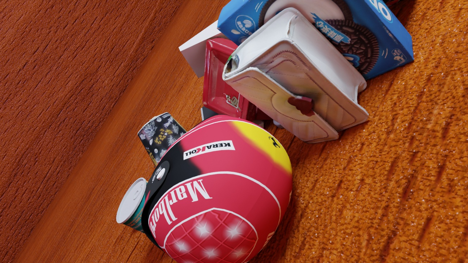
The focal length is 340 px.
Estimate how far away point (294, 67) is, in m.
0.466
